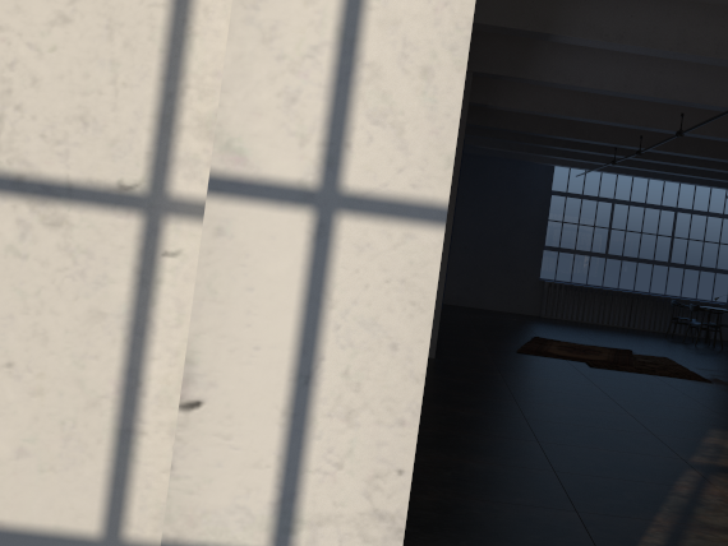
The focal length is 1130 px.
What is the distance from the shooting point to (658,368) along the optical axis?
1589cm

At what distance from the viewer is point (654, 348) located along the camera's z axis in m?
20.1

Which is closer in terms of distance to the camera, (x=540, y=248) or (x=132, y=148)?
(x=132, y=148)

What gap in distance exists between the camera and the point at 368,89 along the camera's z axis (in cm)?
192

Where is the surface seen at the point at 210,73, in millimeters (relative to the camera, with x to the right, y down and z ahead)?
(-272, -358, 2071)

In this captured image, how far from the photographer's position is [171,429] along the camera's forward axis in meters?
2.09

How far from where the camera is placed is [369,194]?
193 centimetres

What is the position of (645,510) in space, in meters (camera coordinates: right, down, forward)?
(1.61, 1.37, 6.34)

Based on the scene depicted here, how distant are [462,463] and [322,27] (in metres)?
5.53

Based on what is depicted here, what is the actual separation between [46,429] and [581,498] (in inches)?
192

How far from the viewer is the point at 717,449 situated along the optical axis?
29.3ft

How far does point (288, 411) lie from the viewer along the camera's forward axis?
6.37ft

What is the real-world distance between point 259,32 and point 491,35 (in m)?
11.8

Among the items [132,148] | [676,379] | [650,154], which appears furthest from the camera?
[650,154]

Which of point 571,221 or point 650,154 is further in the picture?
point 571,221

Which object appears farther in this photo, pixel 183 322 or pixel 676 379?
pixel 676 379

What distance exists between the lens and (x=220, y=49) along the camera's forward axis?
2.07 m

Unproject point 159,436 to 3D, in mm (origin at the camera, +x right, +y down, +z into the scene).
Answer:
(-363, 294, 2093)

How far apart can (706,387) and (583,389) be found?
9.27 feet

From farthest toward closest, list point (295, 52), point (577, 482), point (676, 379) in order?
point (676, 379), point (577, 482), point (295, 52)

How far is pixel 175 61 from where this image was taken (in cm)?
207

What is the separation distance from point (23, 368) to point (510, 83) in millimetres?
14676

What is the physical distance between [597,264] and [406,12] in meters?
25.1
